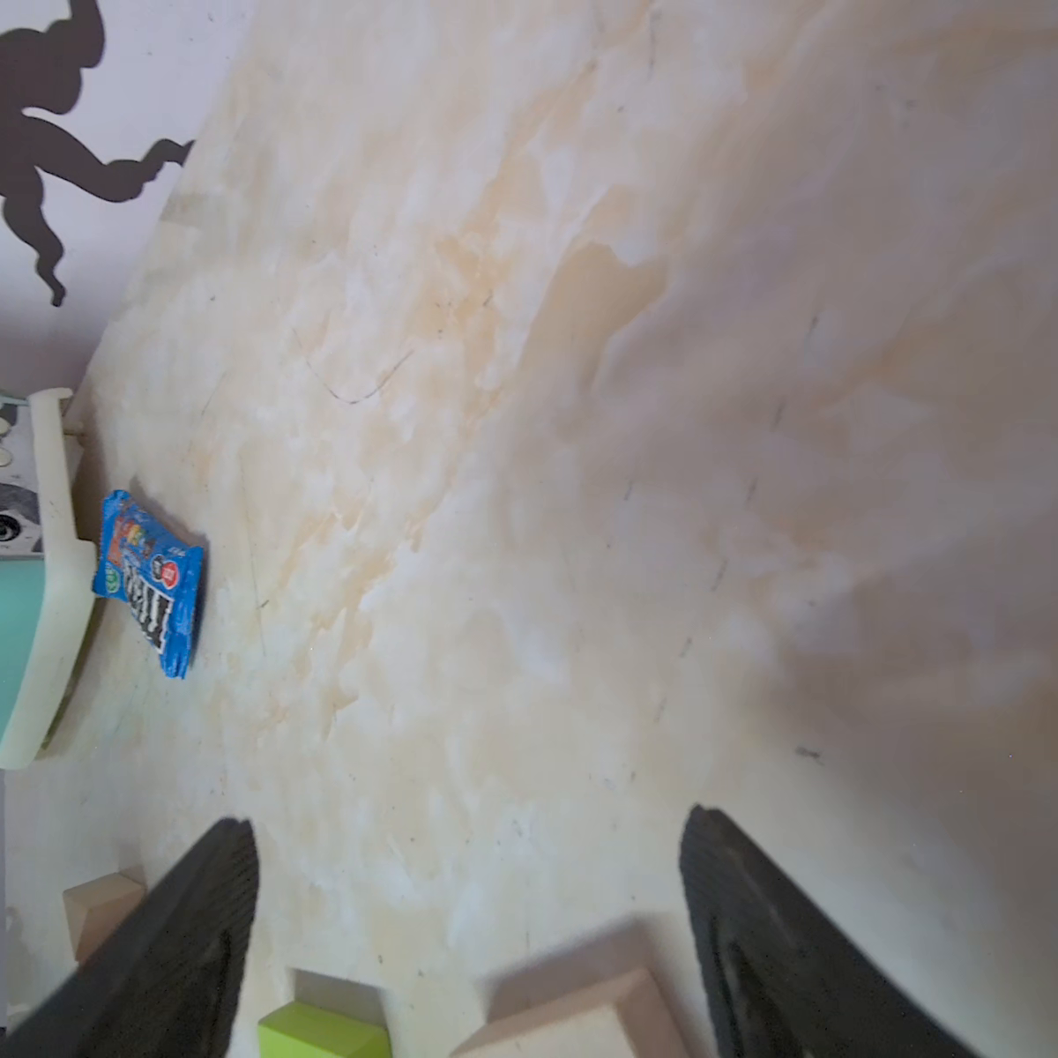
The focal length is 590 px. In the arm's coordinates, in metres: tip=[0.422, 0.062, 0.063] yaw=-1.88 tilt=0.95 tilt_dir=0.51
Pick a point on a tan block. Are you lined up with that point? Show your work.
Tan block: at (577, 1016)
Where the gripper would land if lowered vertically: (640, 776)
Error right in the image ≈ -0.010 m
Error up in the image ≈ -0.046 m
Image right, in the arm's axes = (cos(yaw), sin(yaw)) = (cos(-1.88), sin(-1.88)) = (-0.304, -0.953)
Image up, in the arm's axes = (-sin(yaw), cos(yaw)) = (0.953, -0.304)
Move = error right · image right + error up · image up = -0.010 · (-0.304, -0.953) + (-0.046) · (0.953, -0.304) = (-0.041, 0.024) m
Goal = tip + move = (0.422, 0.062) + (-0.041, 0.024) = (0.381, 0.086) m
Distance to move = √((-0.041)² + 0.024²) = 0.048 m
Lined up (within 0.02 m)? 0.048 ≥ 0.02, so no
